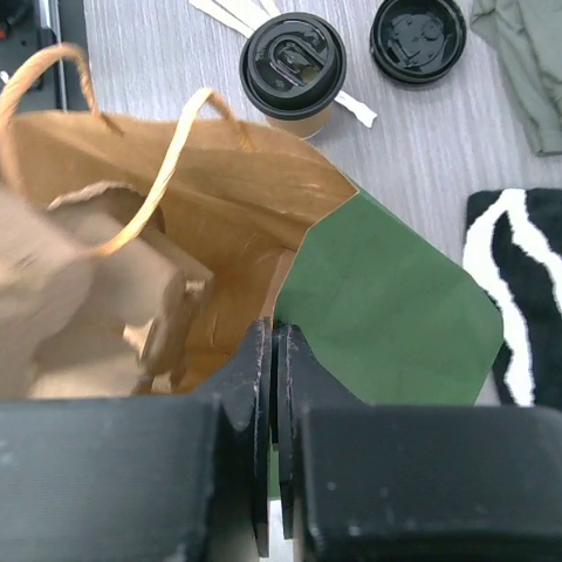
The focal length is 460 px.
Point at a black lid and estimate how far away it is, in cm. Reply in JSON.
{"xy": [418, 35], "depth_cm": 45.0}
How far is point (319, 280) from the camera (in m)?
0.149
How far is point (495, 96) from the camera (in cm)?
45.5
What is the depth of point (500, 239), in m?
0.428
